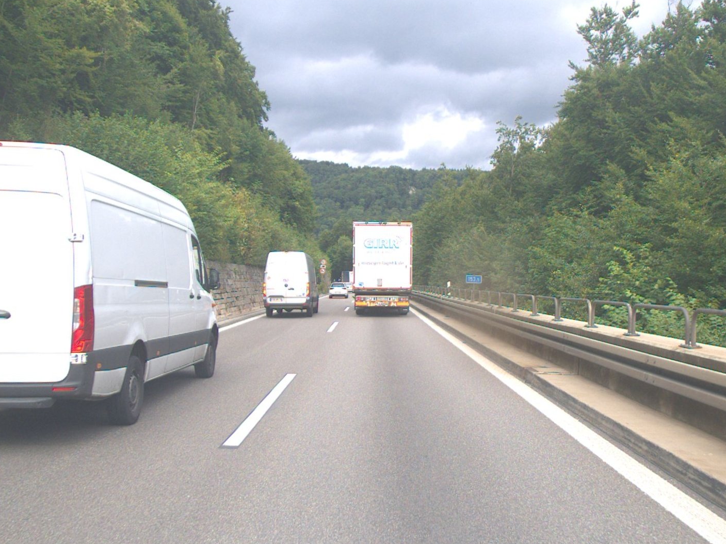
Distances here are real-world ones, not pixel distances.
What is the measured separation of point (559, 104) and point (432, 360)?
4074 centimetres

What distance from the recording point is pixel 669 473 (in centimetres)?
671

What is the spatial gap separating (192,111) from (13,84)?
3370 centimetres

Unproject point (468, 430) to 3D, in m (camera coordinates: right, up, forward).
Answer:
(1.08, -1.56, 8.53)

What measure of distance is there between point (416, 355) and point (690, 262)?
10338 mm

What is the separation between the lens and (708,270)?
23.2 m

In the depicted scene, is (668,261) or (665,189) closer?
(668,261)

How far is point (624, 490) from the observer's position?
245 inches

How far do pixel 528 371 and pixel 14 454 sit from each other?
902cm

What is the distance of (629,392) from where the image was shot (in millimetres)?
10190

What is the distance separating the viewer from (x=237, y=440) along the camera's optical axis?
7974mm

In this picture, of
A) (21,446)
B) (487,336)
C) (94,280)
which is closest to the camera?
(21,446)

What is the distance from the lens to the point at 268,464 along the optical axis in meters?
6.90

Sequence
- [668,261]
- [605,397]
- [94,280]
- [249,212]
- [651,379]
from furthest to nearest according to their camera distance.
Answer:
[249,212] → [668,261] → [605,397] → [651,379] → [94,280]

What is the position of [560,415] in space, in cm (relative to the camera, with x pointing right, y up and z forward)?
(228, -159, 954)

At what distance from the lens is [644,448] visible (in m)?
7.59

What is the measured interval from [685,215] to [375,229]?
13.2 m

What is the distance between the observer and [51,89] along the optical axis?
3366 centimetres

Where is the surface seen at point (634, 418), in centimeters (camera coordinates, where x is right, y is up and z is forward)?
(279, -144, 847)

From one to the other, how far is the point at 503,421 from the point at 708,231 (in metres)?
16.1

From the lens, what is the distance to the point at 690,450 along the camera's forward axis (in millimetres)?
6834

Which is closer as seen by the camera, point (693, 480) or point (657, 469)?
point (693, 480)

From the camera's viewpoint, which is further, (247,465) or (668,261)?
(668,261)
